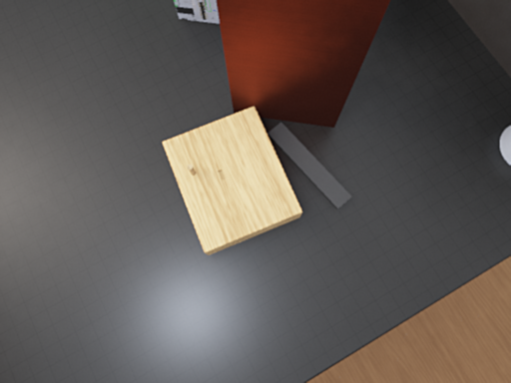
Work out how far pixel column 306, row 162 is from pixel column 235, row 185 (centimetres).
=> 8 cm
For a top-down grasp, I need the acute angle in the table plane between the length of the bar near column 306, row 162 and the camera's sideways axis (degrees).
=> 49 deg
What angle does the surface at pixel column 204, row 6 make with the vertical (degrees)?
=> 0 deg
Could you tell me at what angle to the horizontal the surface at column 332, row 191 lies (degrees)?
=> 1 deg
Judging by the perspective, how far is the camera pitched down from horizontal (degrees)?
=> 76 deg
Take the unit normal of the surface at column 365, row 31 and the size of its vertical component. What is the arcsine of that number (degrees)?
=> 0 deg
